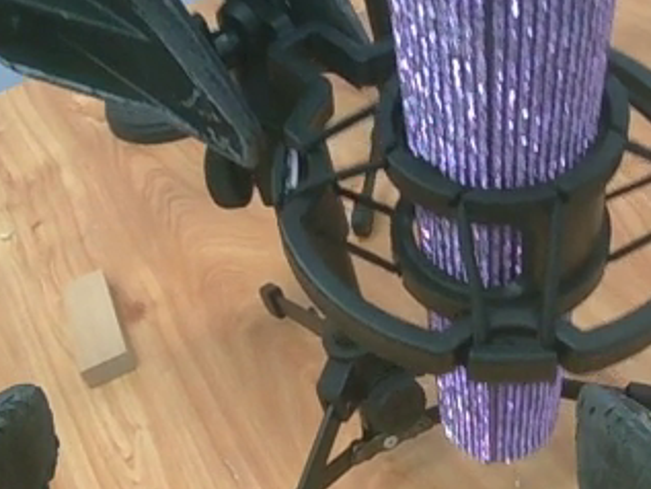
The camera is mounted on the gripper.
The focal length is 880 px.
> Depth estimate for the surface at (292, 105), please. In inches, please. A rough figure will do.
The surface at (292, 105) sits about 9 in away.
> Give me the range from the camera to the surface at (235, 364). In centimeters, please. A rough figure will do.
Around 43 cm.
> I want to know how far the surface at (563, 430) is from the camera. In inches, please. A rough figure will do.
I'd estimate 14 in.
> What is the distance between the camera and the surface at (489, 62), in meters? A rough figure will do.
0.16 m from the camera.
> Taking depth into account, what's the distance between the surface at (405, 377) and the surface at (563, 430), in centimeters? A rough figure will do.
The distance is about 8 cm.
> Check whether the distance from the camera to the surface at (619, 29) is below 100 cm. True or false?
true
